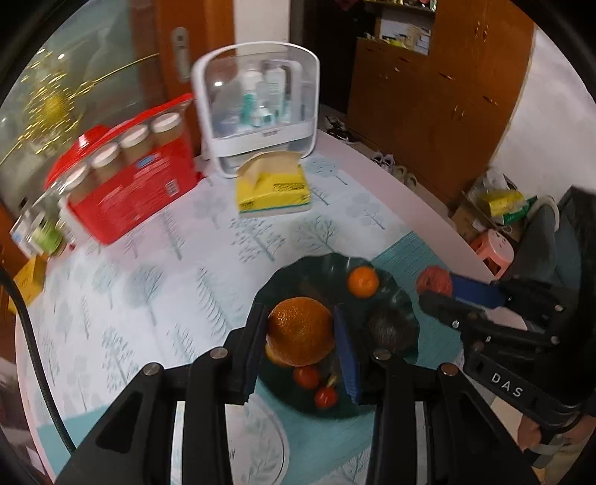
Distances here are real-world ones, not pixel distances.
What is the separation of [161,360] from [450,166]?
1876mm

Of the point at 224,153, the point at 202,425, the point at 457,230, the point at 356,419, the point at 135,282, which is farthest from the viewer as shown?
the point at 457,230

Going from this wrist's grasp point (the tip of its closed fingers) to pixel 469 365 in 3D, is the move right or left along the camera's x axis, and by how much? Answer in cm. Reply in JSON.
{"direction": "right", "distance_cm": 8.8}

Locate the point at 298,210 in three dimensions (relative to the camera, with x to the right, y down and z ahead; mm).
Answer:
(3, -80, 429)

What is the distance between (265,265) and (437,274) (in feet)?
0.867

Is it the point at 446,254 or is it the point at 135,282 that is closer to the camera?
the point at 135,282

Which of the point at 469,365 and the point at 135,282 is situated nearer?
the point at 469,365

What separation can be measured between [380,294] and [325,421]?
7.81 inches

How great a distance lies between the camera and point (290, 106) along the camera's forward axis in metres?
0.429

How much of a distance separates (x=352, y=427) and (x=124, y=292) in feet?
1.388

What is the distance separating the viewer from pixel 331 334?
0.377 feet

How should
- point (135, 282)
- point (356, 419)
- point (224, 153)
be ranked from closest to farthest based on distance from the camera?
point (356, 419), point (135, 282), point (224, 153)

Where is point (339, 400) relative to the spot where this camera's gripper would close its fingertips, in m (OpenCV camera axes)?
(0.053, 0.149, 0.110)

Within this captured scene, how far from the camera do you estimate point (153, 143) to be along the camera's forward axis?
0.326m

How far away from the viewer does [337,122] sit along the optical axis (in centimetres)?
207.9

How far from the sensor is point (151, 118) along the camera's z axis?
0.301m

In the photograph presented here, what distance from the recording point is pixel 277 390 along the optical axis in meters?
0.241

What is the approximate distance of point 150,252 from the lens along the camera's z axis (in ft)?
1.226

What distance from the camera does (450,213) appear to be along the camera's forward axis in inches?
57.94

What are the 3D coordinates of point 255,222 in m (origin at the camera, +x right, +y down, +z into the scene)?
(-0.077, -0.057, 0.417)

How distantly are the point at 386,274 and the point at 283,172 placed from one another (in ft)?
0.824

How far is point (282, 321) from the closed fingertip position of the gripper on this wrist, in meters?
0.018

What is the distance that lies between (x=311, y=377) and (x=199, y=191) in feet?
1.414

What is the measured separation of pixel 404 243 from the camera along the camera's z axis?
0.400 m

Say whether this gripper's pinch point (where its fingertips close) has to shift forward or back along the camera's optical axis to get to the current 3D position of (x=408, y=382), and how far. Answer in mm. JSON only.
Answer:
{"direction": "back", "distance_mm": 70}

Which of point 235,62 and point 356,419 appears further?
point 235,62

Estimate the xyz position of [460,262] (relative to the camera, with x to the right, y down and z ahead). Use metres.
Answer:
(0.333, 0.019, 0.379)
